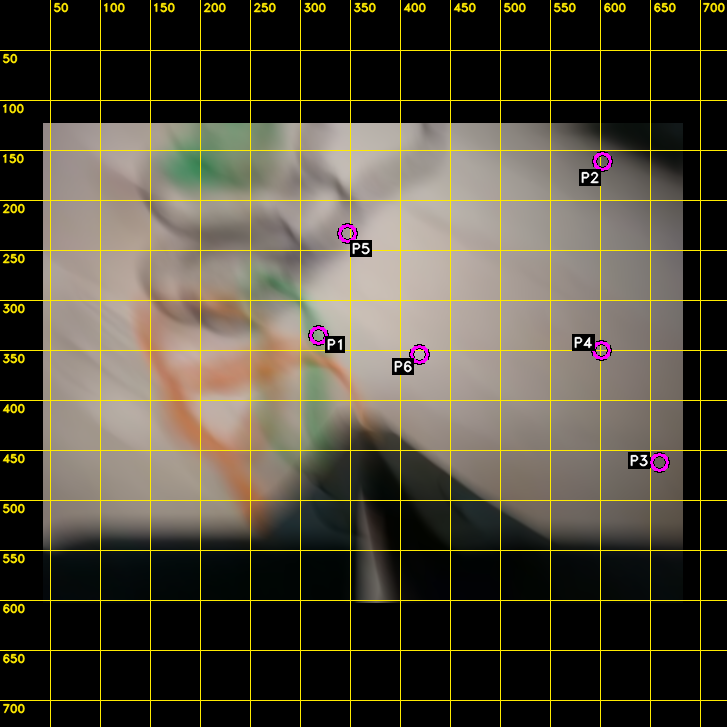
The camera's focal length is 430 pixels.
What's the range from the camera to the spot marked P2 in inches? 7.1 in
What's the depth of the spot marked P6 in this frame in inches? 6.7 in
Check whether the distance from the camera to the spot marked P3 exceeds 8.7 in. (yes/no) no
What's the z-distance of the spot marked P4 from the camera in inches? 6.7 in
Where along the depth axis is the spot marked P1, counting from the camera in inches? 6.7 in
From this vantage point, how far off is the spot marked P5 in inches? 7.0 in
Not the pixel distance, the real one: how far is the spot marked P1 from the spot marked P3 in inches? 5.2 in
